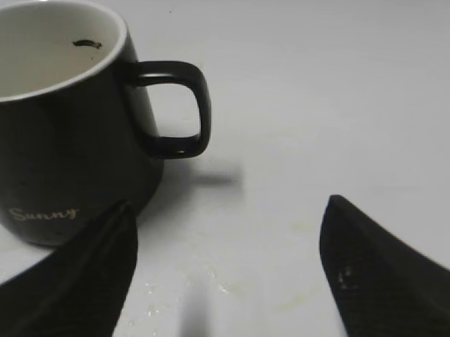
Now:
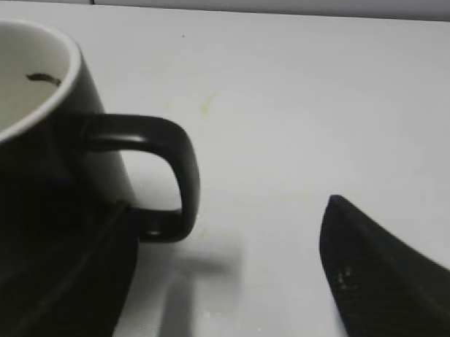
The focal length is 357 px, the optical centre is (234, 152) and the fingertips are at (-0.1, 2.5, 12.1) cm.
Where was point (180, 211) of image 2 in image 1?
[199, 133]
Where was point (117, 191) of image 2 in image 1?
[148, 126]
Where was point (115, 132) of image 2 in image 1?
[156, 72]
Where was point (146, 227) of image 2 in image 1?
[174, 148]
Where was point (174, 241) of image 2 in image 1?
[192, 157]
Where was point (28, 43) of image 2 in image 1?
[76, 16]
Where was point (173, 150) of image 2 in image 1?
[195, 82]
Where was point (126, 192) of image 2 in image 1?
[153, 128]
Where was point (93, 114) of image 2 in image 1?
[137, 62]
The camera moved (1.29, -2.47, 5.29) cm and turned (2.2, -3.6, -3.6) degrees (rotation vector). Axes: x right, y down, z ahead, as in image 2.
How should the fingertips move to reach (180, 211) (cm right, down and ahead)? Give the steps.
Same point in image 1: (199, 133)
Lens distortion: small
Corrected for the turn = (199, 133) rotated by (-2.2, 3.6, 3.6) degrees = (222, 145)
Parallax in y = 145 − 211 = -66 px
Pixels from centre = 145 − 152 = -7 px
Depth = (focal length × move down − pixels from centre × move ahead) ÷ parallax = (357 × (-2.47) − (-7) × 5.29) ÷ (-66) = (-881.79 − (-37.03)) ÷ (-66) = -844.76 ÷ (-66) = 12.8 cm
Right of the camera = (x − centre x) × depth ÷ focal length = (180 − 234) × 12.8 ÷ 357 = -1.9 cm
Down from the camera = (y − centre y) × depth ÷ focal length = (211 − 152) × 12.8 ÷ 357 = 2.1 cm
Offset = (right, down, depth) − fingertips = (-1.9, 2.1, 12.8) − (-0.1, 2.5, 12.1) = (-1.8, -0.4, 0.7) cm
Between the fingers? maybe
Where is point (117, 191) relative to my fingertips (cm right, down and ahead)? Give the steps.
Same point in image 1: (148, 126)
Lens distortion: small
Corrected for the turn = (148, 126) rotated by (-2.2, 3.6, 3.6) degrees = (173, 135)
Parallax in x = 173 − 117 = 56 px
Pixels from centre = 173 − 234 = -61 px
Depth = (focal length × move right − pixels from centre × move ahead) ÷ parallax = (357 × 1.29 − (-61) × 5.29) ÷ 56 = (460.53 − (-322.69)) ÷ 56 = 783.22 ÷ 56 = 14.0 cm
Right of the camera = (x − centre x) × depth ÷ focal length = (117 − 234) × 14.0 ÷ 357 = -4.6 cm
Down from the camera = (y − centre y) × depth ÷ focal length = (191 − 152) × 14.0 ÷ 357 = 1.5 cm
Offset = (right, down, depth) − fingertips = (-4.6, 1.5, 14.0) − (-0.1, 2.5, 12.1) = (-4.5, -1.0, 1.9) cm
Between the fingers? no
